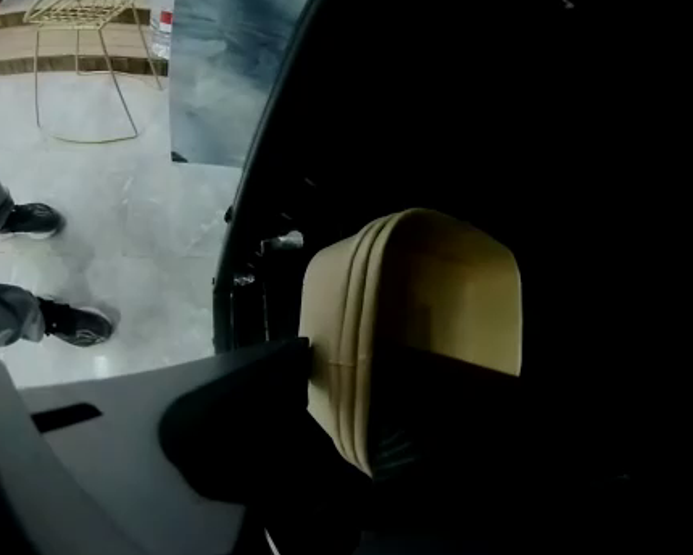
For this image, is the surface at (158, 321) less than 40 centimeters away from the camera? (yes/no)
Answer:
No
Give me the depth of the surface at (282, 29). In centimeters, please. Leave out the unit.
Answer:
36.5
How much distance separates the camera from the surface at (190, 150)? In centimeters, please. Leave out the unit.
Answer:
67.8
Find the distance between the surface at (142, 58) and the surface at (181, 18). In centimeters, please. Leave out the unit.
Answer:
73.2
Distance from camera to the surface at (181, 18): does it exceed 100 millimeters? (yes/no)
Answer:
Yes
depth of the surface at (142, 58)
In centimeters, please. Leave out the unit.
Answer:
58.4
